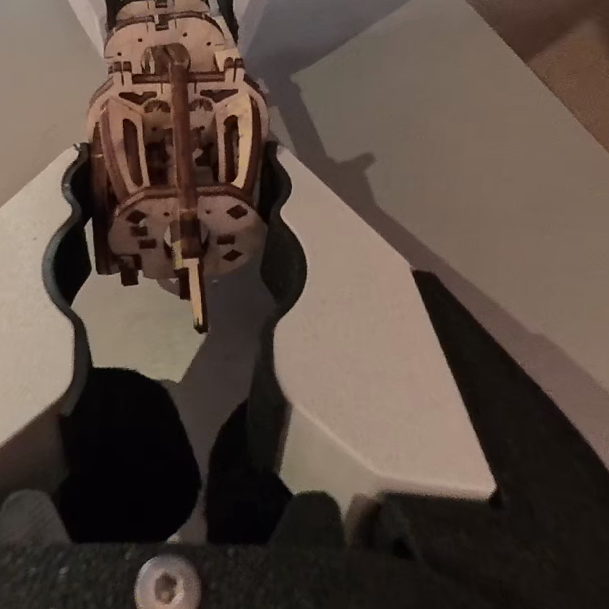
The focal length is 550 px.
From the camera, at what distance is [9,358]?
0.236ft

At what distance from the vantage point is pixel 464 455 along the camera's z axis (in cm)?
7.6

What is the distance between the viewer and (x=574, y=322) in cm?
14.5

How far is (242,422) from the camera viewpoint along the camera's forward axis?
152 mm

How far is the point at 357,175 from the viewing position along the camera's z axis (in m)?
0.162

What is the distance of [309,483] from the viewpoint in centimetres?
7.7

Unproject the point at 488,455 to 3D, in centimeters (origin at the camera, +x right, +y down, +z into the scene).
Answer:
(2.0, 1.7, 7.6)

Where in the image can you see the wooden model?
[175,123]

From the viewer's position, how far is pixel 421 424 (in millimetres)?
78

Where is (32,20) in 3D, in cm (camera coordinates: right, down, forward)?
(-11.9, -12.4, 20.4)

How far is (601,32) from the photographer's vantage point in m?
0.214
